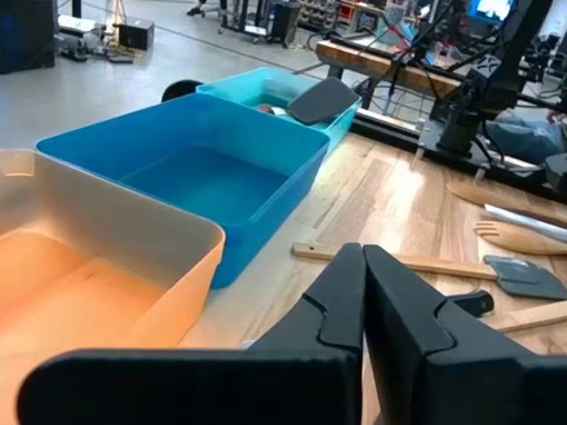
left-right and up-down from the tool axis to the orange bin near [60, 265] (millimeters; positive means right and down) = -206, 96
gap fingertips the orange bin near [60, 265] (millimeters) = 286
